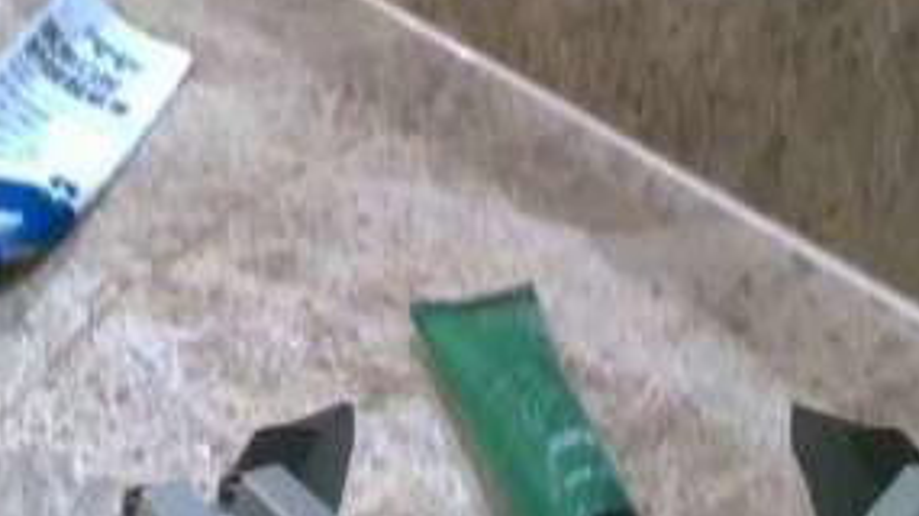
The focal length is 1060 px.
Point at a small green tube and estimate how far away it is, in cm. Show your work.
Location: (553, 478)
Endpoints: (474, 458), (583, 409)
Size in pixels = √((583 - 474)² + (458 - 409)²) = 120 px
Physical size ≈ 2.8 cm
Depth = focal length · physical size / size in pixels = 1060 · 2.8 / 120 = 24.7 cm
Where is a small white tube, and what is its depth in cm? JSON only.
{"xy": [30, 149], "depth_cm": 32.3}
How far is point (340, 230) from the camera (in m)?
0.323
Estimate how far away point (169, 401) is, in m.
0.270
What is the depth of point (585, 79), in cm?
37.1
